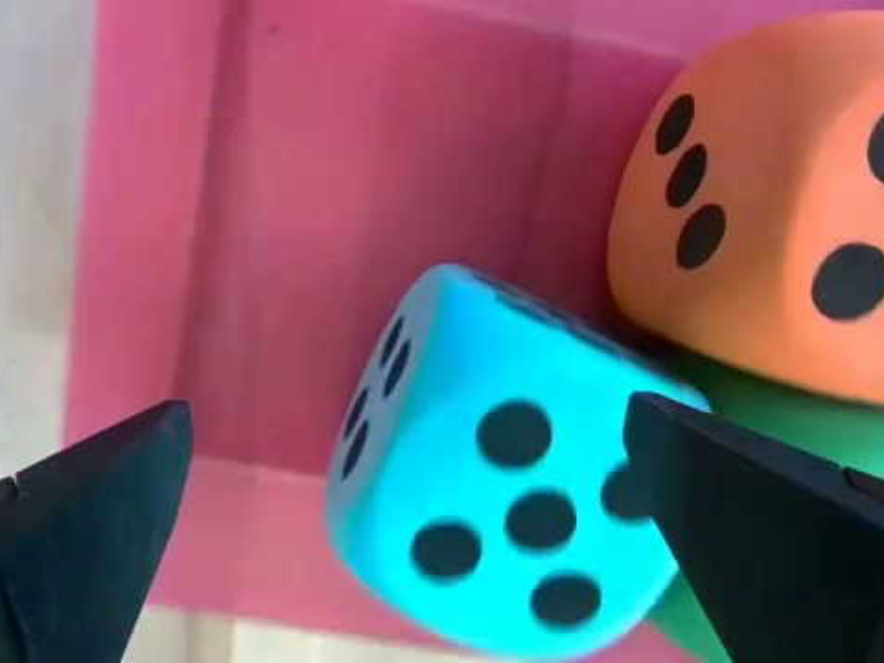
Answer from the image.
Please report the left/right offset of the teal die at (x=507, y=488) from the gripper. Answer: Right: 2.1 cm.
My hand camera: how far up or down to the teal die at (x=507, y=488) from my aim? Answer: Down: 2.6 cm.
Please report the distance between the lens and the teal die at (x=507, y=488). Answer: 13.6 cm.
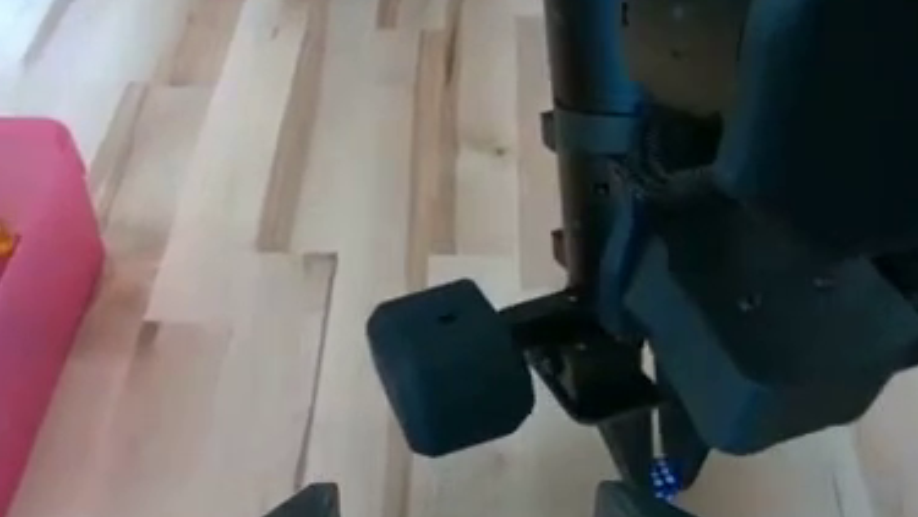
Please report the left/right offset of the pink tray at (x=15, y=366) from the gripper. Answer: Left: 16.5 cm.
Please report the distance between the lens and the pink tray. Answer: 31.6 cm.
